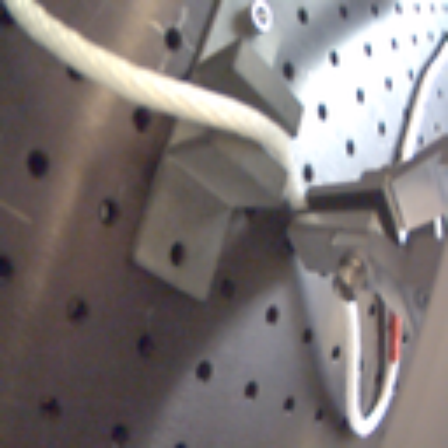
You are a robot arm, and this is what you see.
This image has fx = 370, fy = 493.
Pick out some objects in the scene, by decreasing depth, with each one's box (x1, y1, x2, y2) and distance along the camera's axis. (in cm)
white rope: [343, 301, 399, 438], 18.1 cm
gray metal bracket: [133, 133, 287, 301], 11.6 cm
gray metal bracket: [196, 38, 304, 136], 10.1 cm
white rope: [4, 0, 304, 206], 8.9 cm

